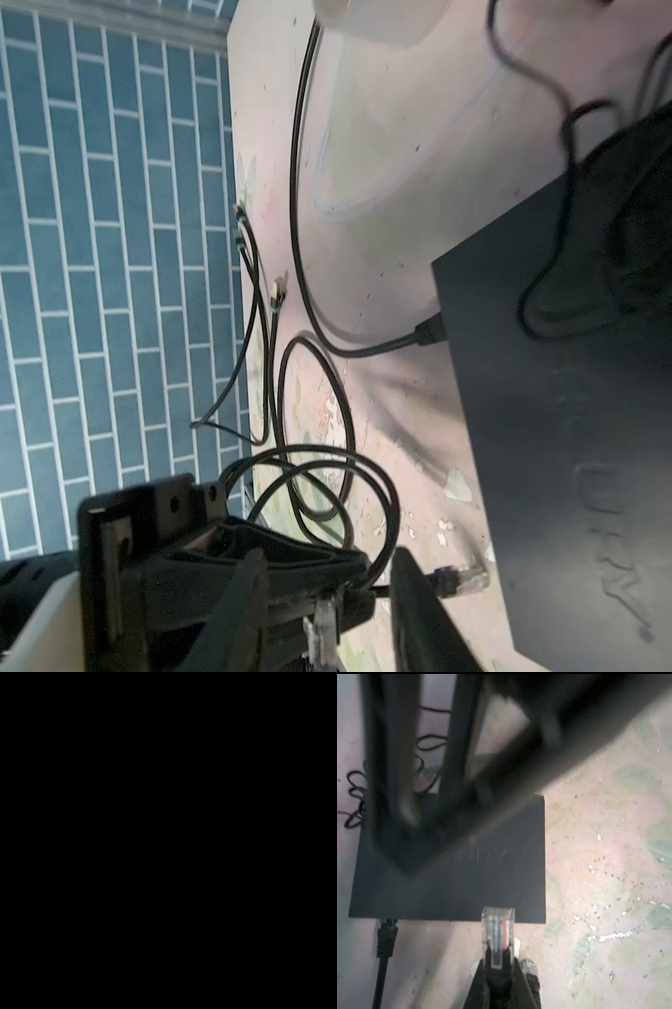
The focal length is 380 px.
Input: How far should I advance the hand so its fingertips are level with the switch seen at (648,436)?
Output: The switch seen at (648,436) lies ahead of the gripper tips, along the gripper axis, by 22 mm.
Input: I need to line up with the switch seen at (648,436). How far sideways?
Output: For the fingers to line up with the switch seen at (648,436), the hand should shift 92 mm right.
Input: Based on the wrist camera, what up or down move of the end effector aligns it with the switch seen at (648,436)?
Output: In the gripper's frame, the switch seen at (648,436) sits relative to its pointing line, up or down, at 21 mm up.
